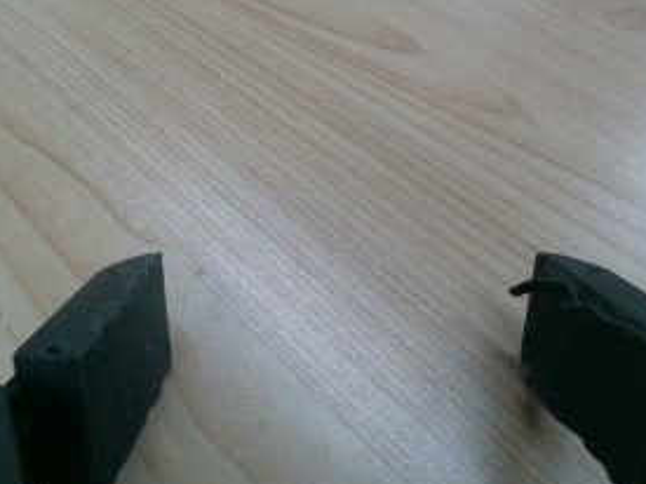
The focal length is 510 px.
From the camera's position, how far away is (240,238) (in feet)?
0.386

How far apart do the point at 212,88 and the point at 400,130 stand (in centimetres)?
5.3

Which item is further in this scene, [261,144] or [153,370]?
[261,144]

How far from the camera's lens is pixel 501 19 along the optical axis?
161 mm

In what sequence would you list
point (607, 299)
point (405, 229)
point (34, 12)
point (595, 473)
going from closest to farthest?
point (607, 299) → point (595, 473) → point (405, 229) → point (34, 12)

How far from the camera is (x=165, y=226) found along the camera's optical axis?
0.390 feet

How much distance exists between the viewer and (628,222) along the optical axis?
0.403 feet

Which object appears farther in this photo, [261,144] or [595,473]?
[261,144]

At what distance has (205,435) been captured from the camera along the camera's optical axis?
3.74 inches

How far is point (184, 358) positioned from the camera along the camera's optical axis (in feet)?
0.337

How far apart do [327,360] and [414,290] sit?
0.025m

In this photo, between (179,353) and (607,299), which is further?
(179,353)

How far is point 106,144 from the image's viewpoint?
131mm

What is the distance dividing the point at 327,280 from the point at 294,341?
16 mm

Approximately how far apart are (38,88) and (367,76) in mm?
93

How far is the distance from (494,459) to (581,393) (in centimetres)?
2.6

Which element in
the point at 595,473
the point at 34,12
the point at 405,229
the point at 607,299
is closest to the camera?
the point at 607,299

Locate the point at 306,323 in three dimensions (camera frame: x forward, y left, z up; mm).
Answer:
(107, 4, -17)

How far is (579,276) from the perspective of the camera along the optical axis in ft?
0.261

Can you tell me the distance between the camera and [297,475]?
9.2 cm

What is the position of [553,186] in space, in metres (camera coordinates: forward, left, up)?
(0.128, -0.056, 0.014)

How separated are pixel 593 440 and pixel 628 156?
87mm

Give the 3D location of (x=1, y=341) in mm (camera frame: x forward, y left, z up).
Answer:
(103, 67, -21)
